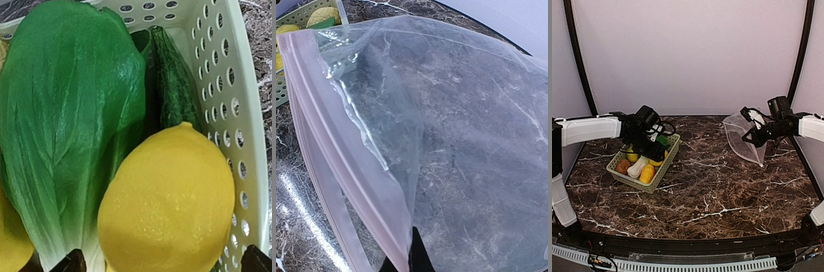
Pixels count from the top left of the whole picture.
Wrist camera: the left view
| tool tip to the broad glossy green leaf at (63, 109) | 0.081 m |
